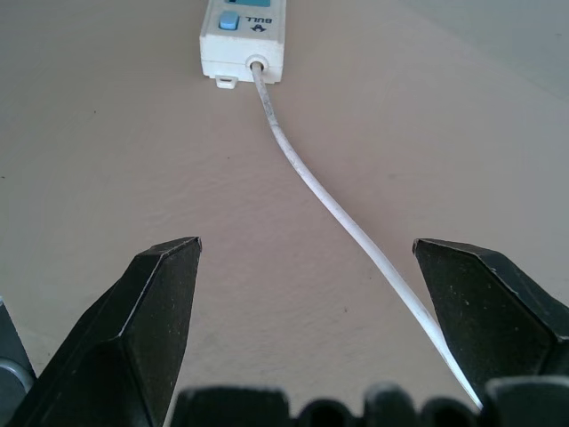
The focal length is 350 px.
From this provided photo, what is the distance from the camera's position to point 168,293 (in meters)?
0.077

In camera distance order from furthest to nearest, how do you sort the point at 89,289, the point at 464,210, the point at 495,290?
the point at 464,210 → the point at 89,289 → the point at 495,290

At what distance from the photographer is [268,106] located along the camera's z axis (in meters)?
0.253

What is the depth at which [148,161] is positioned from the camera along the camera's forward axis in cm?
22.2

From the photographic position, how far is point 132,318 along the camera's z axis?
6.2 centimetres

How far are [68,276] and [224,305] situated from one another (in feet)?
0.267

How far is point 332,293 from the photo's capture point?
19.3cm

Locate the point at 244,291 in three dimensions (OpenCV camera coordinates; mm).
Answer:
(-19, 42, 188)

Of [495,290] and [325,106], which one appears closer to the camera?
[495,290]

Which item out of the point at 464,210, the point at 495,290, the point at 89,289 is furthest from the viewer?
the point at 464,210

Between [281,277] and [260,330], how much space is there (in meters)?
0.031

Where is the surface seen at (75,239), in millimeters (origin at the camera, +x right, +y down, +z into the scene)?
(-111, 14, 189)

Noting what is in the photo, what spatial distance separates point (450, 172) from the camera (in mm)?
253

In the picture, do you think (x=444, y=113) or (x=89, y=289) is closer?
(x=89, y=289)

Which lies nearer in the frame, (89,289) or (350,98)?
(89,289)

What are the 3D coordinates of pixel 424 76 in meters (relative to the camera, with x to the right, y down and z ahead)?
(0.130, -0.123, 0.312)

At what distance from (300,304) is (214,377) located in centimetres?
5.6

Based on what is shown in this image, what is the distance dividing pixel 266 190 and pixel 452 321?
0.152 m

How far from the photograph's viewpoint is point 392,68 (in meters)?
0.311

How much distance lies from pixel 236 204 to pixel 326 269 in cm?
6.7

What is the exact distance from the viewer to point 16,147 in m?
0.214

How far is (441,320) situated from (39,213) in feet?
0.676

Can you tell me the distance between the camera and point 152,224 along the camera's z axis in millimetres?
200
